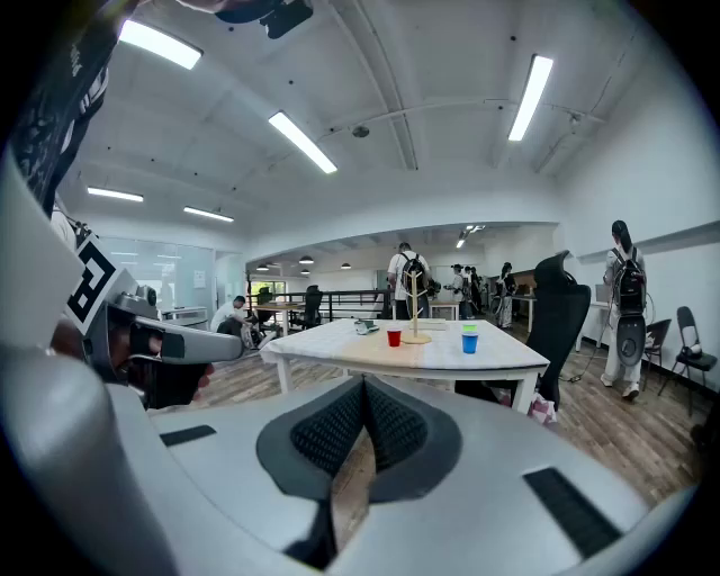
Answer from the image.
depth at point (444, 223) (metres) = 2.95
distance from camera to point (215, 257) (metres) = 4.21
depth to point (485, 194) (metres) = 2.60
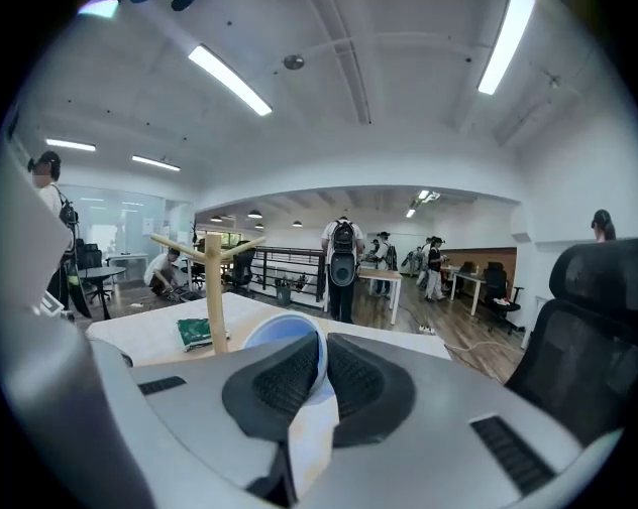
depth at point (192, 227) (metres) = 4.31
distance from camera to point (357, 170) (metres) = 2.45
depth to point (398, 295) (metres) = 2.08
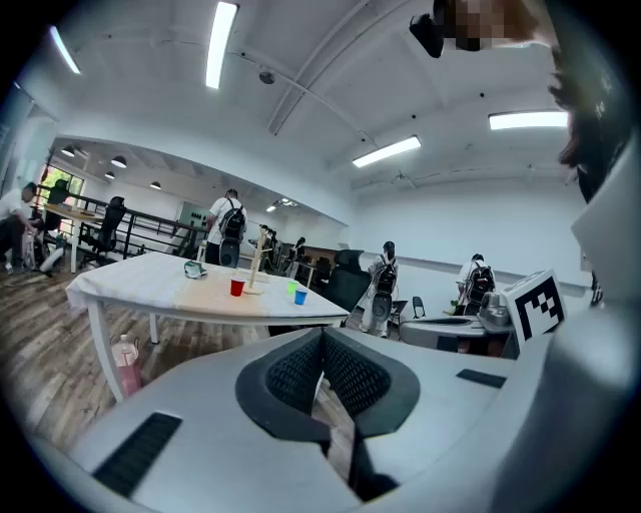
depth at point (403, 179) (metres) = 3.08
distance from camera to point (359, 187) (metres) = 4.12
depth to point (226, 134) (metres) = 2.34
